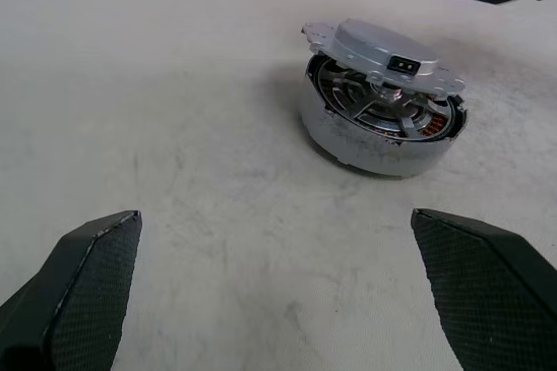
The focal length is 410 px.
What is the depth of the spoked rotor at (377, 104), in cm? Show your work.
Actual size ~ 7.3 cm
Edges: (317, 82), (445, 129)
Size in the image = sqrt((445 - 317)**2 + (129 - 82)**2) = 136 px
Distance = focal length * actual size / size in the image = 410 * 7.3 / 136 = 22.0 cm
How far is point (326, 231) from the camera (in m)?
0.192
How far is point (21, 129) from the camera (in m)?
0.208
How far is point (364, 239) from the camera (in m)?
0.192
